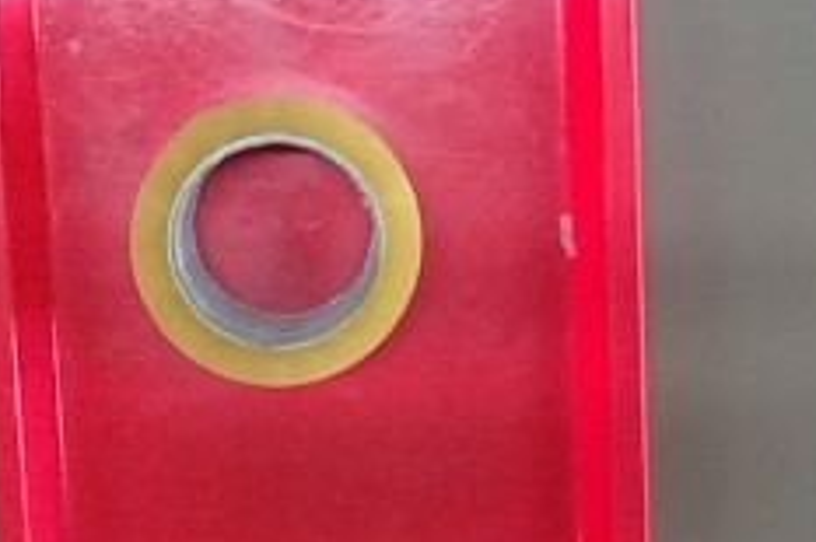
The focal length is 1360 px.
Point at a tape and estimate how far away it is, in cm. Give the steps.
Location: (267, 347)
Edge pixels: (131, 243), (422, 243)
Apparent size = 422 − 131 = 291 px
True size ≈ 11.2 cm
Distance from the camera = focal length × true size / apparent size = 1360 × 11.2 / 291 = 52.3 cm
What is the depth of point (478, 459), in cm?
57.5
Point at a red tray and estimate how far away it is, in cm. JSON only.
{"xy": [344, 459], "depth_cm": 57.5}
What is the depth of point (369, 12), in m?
0.562
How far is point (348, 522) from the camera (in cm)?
57.7
